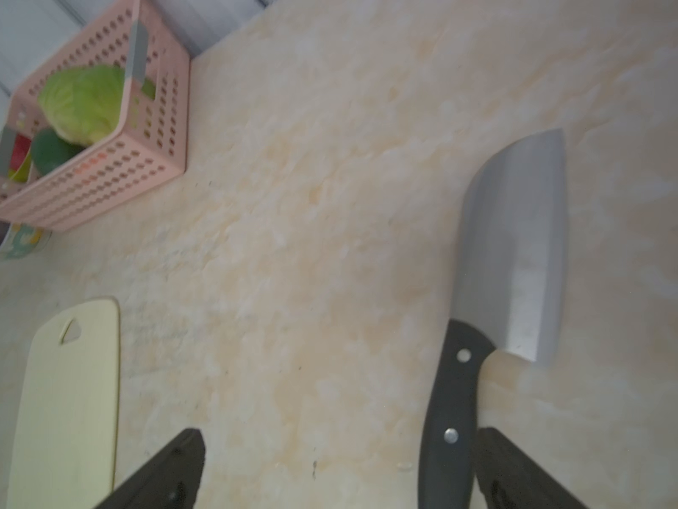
The surface at (429, 426) or the surface at (325, 158): which one is farther away from the camera?
[A] the surface at (429, 426)
[B] the surface at (325, 158)
Answer: [B]
Let me know the depth of the surface at (559, 42).
[A] 22.0 cm
[B] 34.1 cm
Answer: [A]
Would you say the surface at (59, 177) or the surface at (563, 326) is farther from the camera?
[A] the surface at (563, 326)
[B] the surface at (59, 177)
Answer: [B]
Depth estimate for the surface at (625, 180), please.
[A] 18.4 cm
[B] 34.0 cm
Answer: [A]
does the surface at (134, 152) exceed 10 cm in distance from the camera
[A] No
[B] Yes
Answer: [B]
